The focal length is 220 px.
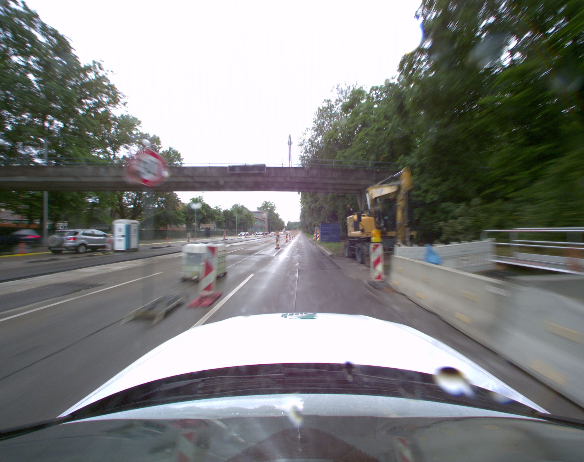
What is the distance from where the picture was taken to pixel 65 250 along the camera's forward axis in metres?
13.2

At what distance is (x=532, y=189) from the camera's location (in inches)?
317

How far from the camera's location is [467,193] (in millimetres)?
12508

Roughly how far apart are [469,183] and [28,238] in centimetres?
2744

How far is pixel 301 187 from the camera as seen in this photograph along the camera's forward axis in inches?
636

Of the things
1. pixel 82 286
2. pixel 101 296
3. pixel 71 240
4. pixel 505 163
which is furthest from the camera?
pixel 71 240

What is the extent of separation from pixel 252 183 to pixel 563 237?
47.9ft

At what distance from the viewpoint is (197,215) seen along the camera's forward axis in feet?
177

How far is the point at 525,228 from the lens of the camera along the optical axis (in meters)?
7.10

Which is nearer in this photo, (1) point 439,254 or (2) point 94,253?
(1) point 439,254

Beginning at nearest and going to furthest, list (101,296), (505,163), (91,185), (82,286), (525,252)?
1. (101,296)
2. (82,286)
3. (525,252)
4. (505,163)
5. (91,185)

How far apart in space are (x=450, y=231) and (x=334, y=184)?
7.26 meters

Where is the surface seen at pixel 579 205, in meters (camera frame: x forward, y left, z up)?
(6.15, -7.97, 0.67)

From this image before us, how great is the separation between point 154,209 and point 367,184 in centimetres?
3994

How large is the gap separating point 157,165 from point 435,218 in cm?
1354

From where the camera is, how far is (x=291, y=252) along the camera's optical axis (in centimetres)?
1669

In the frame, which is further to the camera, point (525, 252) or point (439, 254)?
point (525, 252)

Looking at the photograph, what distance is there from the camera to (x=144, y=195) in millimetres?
42098

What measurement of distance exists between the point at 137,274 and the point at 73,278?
1.87m

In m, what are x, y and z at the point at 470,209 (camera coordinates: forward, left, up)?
(10.94, -8.75, 0.98)

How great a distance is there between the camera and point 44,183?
1517 cm

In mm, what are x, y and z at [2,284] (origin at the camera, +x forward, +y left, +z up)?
(6598, 8858, -1633)

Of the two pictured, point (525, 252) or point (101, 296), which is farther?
point (525, 252)
